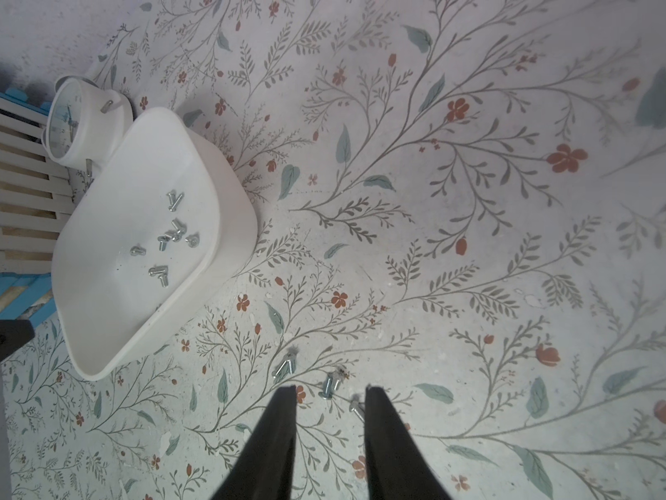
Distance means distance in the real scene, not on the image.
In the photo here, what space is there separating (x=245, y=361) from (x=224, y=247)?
0.382 ft

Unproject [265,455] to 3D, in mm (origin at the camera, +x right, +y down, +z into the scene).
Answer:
(-16, 44, 65)

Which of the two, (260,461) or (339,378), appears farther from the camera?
(339,378)

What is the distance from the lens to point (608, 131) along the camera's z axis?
6.72 inches

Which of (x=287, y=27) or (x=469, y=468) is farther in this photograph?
(x=287, y=27)

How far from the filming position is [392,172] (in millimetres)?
224

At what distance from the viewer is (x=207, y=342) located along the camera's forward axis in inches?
11.72

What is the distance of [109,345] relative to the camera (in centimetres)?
31.1

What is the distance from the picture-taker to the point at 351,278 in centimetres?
23.4

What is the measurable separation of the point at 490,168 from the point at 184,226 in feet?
1.002

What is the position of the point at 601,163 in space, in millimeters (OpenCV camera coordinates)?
(164, -49, 172)

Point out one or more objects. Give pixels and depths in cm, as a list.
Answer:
- round white clock [67,121]: 35.8 cm

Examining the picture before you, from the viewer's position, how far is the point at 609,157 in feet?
0.559

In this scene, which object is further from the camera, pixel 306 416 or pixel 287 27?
pixel 287 27

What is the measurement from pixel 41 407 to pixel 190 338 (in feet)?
1.151

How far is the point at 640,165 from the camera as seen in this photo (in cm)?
16.4

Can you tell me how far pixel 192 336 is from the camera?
1.006 feet

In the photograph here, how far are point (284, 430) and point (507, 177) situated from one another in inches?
7.79
